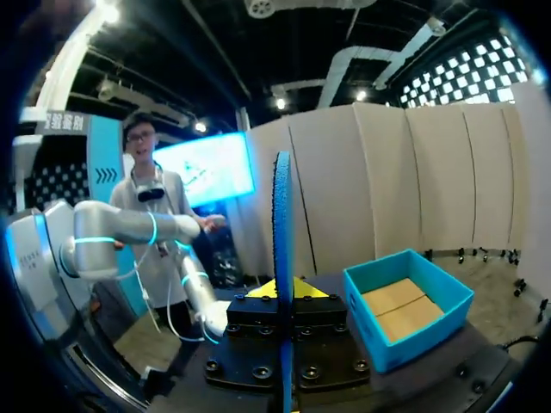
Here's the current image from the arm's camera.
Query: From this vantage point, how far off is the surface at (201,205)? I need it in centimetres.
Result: 165.9
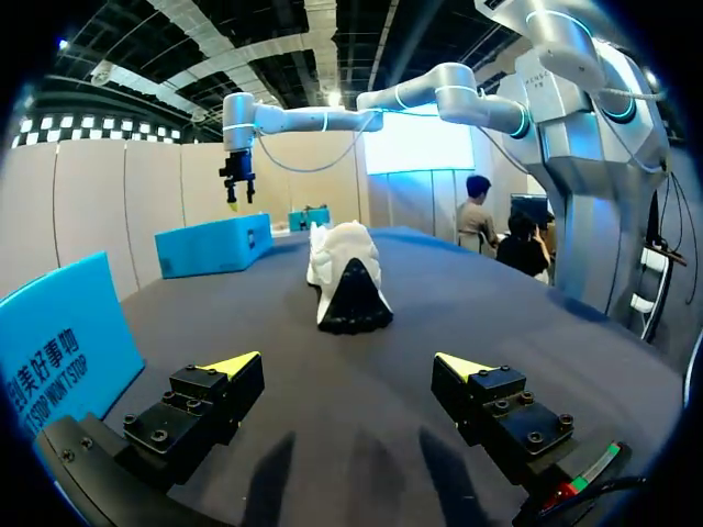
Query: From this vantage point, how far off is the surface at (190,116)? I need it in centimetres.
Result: 399.5
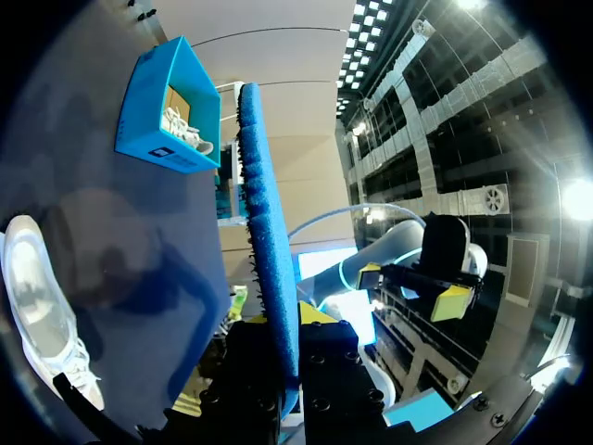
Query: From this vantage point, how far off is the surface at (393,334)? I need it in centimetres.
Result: 535.4
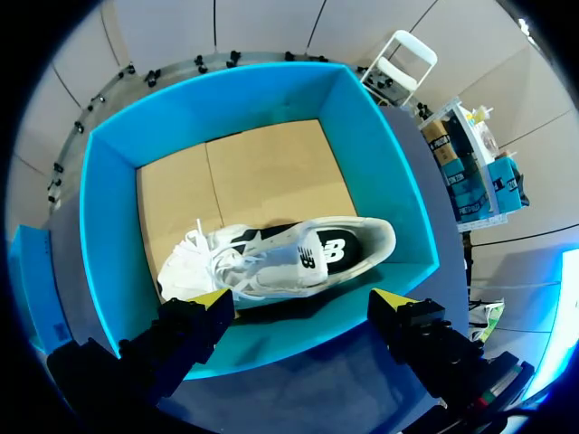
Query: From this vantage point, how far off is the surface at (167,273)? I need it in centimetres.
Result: 18.1
